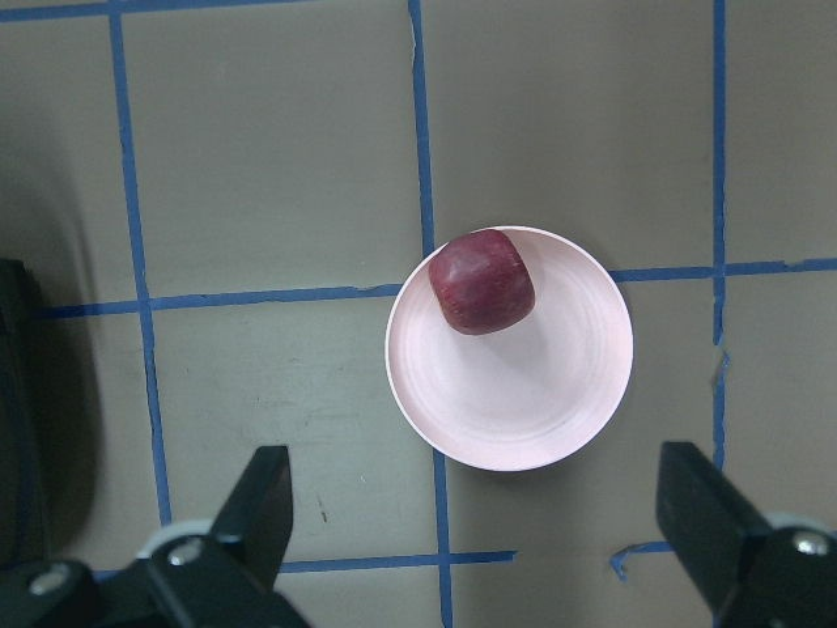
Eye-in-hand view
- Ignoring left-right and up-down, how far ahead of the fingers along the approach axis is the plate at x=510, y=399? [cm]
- Around 34.1 centimetres
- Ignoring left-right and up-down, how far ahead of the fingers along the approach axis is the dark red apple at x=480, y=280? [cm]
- Around 27.5 centimetres
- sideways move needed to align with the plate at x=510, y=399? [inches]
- Right by 1.9 inches
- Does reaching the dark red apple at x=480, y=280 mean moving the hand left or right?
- Right
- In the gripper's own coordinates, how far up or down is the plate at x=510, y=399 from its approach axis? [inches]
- Down by 4.2 inches
